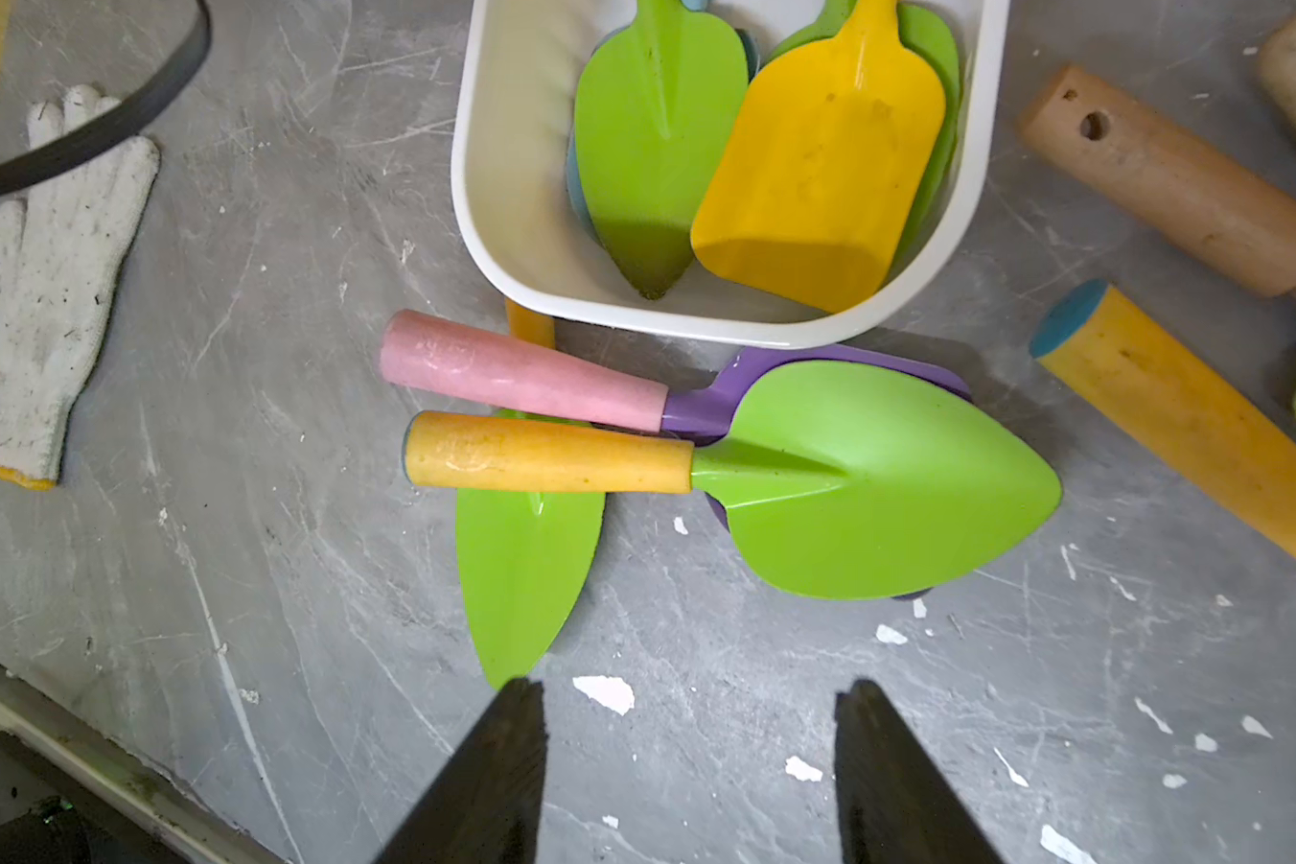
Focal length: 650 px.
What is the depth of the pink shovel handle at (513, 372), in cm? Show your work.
Physical span ≈ 10.1 cm
Endpoints: (383, 342), (663, 407)
Span in pixels = √((663 − 383)² + (407 − 342)²) = 287 px
Distance from the camera = focal length × physical span / span in pixels = 650 × 10.1 / 287 = 22.9 cm
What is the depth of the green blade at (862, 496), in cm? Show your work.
Physical span ≈ 7.9 cm
Endpoints: (786, 589), (948, 393)
Span in pixels = √((948 − 786)² + (589 − 393)²) = 254 px
Distance from the camera = focal length × physical span / span in pixels = 650 × 7.9 / 254 = 20.2 cm
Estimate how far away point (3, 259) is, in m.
0.432
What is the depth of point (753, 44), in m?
0.241
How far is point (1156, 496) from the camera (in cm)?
19.1
